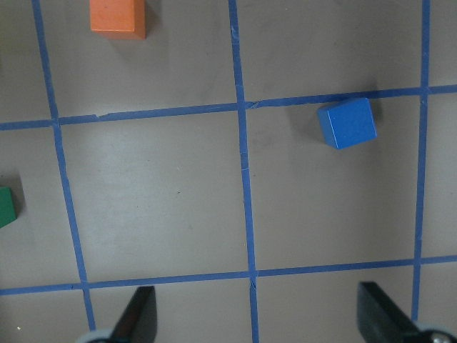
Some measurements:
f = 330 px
Query: The orange block sits on which side of the fingers, left or right?
Result: For the orange block, it's left.
Query: How far in the gripper's pointing direction does the orange block lie beyond the fingertips? Give it in millimeters.
Result: I'd say 222 millimetres.
